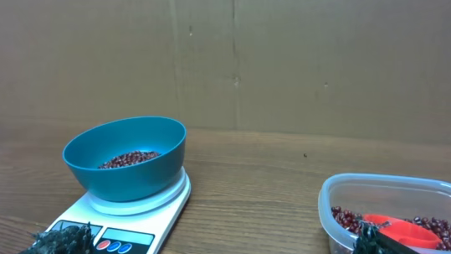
Q: How far would my fingertips travel in a straight line to get to the orange scoop (inches)? A rough figure will do.
A: 10 inches
Q: Tell me the gap between the fingertips and the blue bowl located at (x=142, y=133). Use inches. A rough figure will do.
A: 15 inches
